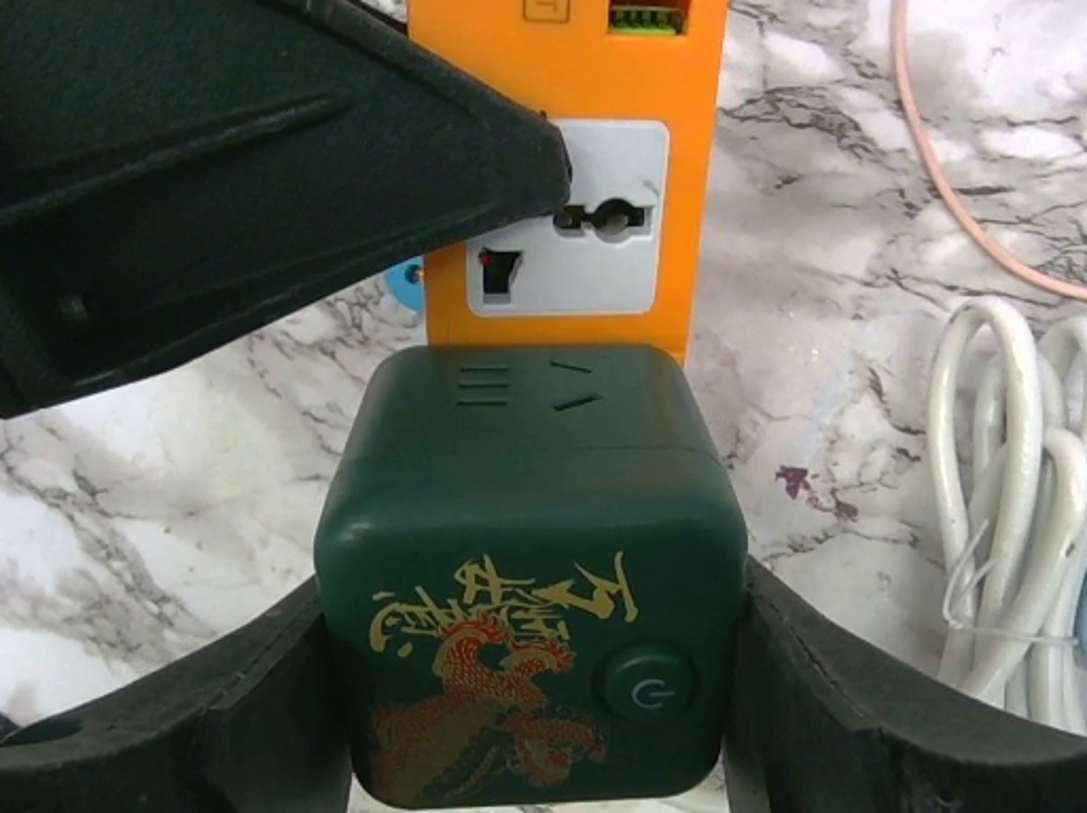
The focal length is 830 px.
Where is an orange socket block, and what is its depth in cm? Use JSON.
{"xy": [579, 34], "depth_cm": 12.7}
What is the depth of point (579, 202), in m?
0.140
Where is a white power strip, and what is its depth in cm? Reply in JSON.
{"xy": [585, 259], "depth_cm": 14.5}
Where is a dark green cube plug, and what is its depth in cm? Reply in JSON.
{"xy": [532, 543], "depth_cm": 10.3}
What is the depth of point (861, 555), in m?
0.236
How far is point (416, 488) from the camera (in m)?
0.106
